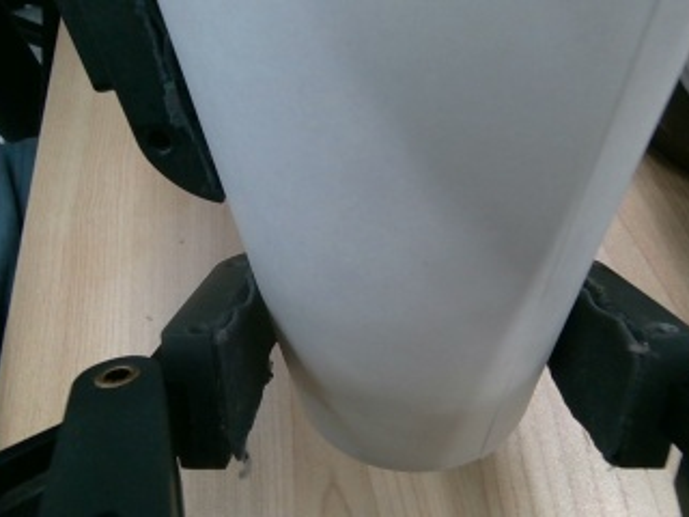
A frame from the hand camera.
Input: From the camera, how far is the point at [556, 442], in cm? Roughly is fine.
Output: 14 cm.
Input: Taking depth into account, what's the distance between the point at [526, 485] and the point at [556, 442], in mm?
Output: 16 mm.
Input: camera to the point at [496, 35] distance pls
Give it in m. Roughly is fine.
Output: 0.04 m.
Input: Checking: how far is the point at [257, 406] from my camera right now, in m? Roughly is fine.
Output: 0.08 m.
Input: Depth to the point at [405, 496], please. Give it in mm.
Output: 142 mm.
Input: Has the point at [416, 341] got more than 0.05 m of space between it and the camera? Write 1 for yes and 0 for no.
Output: 1
